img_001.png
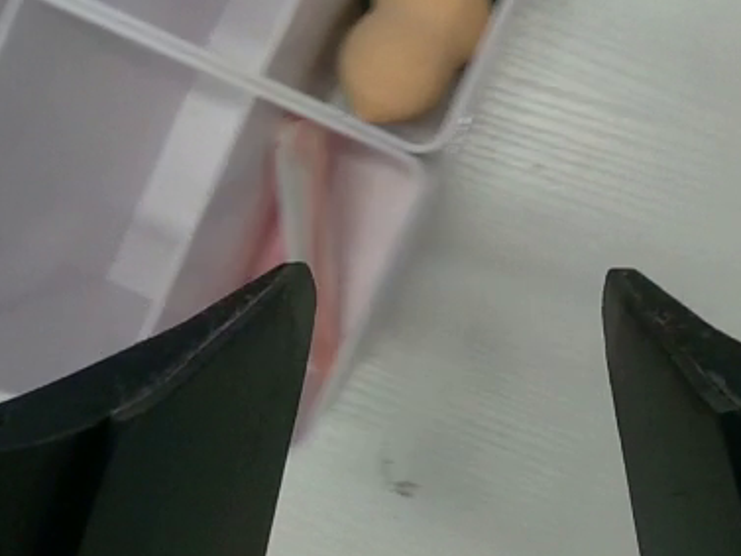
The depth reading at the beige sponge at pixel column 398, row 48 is 218 millimetres.
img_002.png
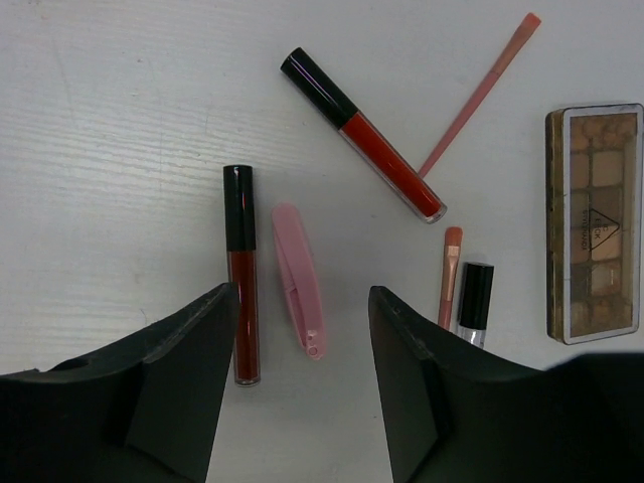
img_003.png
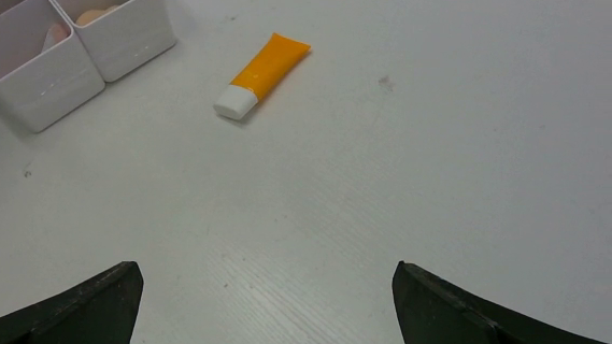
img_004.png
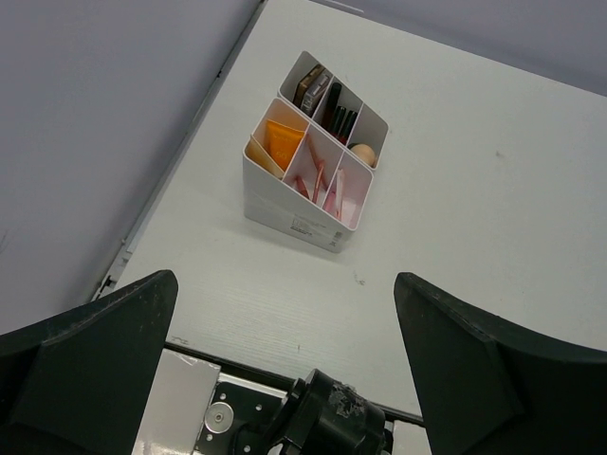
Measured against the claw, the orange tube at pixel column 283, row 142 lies left.
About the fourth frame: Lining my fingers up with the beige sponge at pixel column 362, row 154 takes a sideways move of 88 millimetres to the right.
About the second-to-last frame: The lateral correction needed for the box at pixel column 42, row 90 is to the left.
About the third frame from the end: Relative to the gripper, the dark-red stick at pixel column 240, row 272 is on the left.
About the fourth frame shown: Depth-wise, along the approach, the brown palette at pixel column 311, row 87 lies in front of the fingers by 332 millimetres.
